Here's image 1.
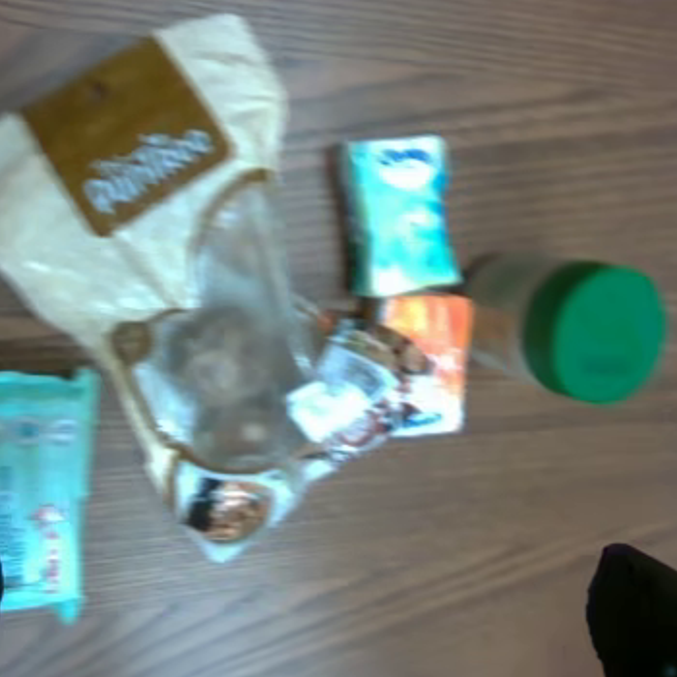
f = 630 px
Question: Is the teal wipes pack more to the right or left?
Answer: Left.

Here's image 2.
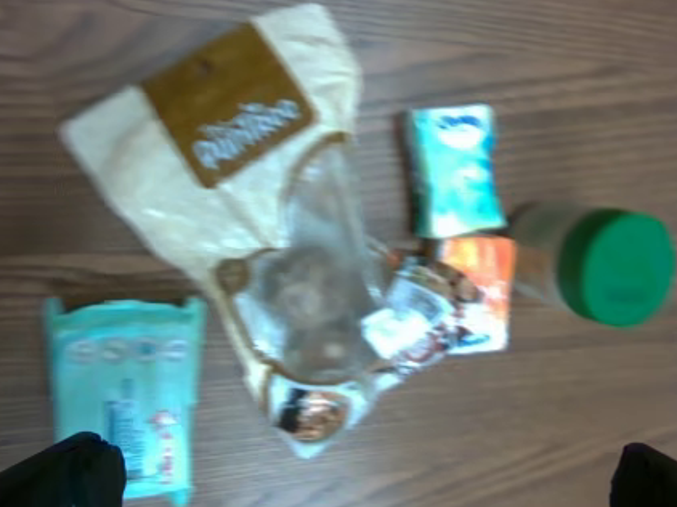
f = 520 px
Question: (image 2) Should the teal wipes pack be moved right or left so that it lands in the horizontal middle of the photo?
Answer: Right.

